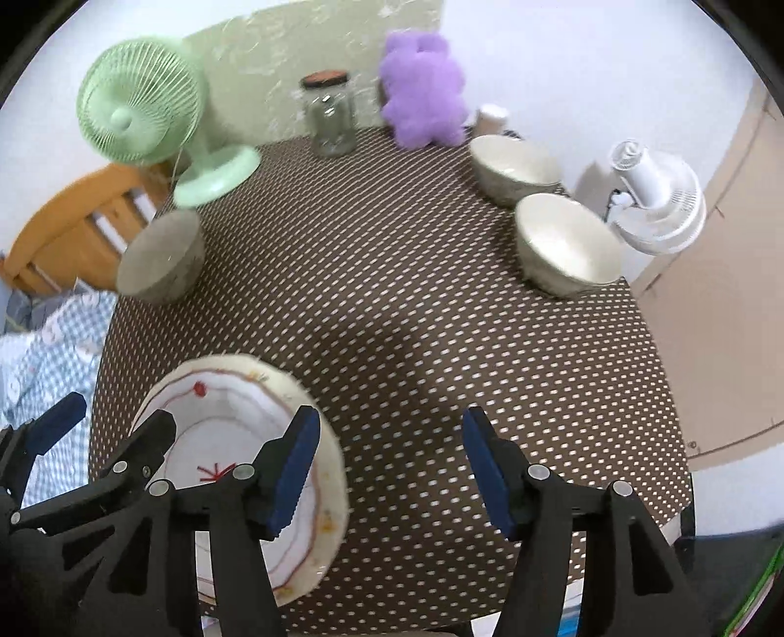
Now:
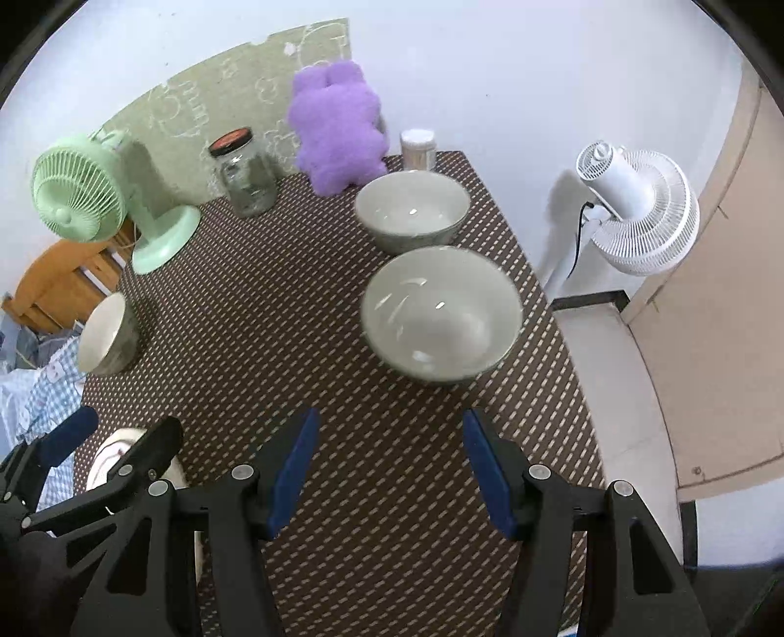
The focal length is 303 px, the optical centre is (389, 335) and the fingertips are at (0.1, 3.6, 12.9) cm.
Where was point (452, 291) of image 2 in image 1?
[560, 232]
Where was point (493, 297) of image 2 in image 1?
[595, 239]
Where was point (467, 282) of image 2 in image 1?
[575, 227]
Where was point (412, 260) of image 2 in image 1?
[531, 203]
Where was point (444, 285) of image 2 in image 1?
[554, 227]
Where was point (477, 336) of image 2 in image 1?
[578, 273]
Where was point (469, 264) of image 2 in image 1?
[578, 211]
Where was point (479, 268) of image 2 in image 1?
[583, 216]
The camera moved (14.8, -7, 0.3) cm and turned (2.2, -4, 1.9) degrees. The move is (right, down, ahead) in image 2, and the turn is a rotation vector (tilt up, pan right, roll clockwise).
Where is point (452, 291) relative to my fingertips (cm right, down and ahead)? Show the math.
In image 1: (560, 232)
Lens distortion: too large to triangulate
Estimated depth ~ 27.0 cm
Right of the camera = (x - centre x) * depth / focal length = (452 - 389) * 27.0 / 303 = 5.6 cm
Down from the camera = (y - centre y) * depth / focal length = (291 - 335) * 27.0 / 303 = -3.9 cm
From the fingertips = (right, down, depth) - fingertips = (5.6, -3.9, 27.0) - (0.1, 3.6, 12.9) = (5.5, -7.5, 14.1) cm
Between the fingers? no
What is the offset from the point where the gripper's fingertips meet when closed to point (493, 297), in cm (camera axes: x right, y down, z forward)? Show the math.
In image 1: (595, 239)
Lens distortion: too large to triangulate
Estimated depth ~ 24.5 cm
Right of the camera ~ 8.8 cm
Down from the camera ~ -3.2 cm
From the fingertips = (right, down, depth) - fingertips = (8.8, -3.2, 24.5) - (0.1, 3.6, 12.9) = (8.7, -6.8, 11.6) cm
Between the fingers? no
